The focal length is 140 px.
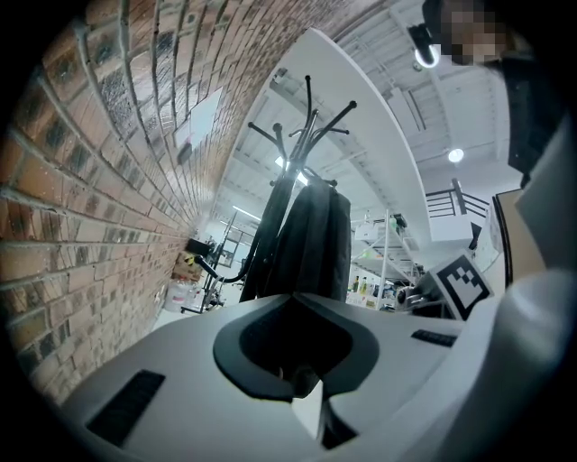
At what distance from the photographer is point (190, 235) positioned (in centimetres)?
201.5

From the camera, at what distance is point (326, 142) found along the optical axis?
167.0cm

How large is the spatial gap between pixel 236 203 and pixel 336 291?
4.075 metres

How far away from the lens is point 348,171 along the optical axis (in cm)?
206.4

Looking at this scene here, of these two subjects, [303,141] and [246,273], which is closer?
[246,273]

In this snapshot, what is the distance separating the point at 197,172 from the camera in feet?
2.880

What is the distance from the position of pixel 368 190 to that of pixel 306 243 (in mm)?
2651

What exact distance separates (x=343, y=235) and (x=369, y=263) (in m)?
1.797

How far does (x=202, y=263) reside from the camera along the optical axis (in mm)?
266

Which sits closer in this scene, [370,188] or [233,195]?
[370,188]

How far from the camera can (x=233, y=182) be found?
3460mm

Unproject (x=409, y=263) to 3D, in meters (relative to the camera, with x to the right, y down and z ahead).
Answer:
(2.459, 0.671, 2.215)

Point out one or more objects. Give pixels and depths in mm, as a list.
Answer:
- backpack (310, 239): 203 mm

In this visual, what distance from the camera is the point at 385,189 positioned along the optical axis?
211.8 cm

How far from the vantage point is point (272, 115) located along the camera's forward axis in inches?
61.10

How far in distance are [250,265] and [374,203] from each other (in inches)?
117.58

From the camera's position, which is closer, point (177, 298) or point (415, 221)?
point (177, 298)

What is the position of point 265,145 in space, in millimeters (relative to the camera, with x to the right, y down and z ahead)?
(-411, -1458, 2110)
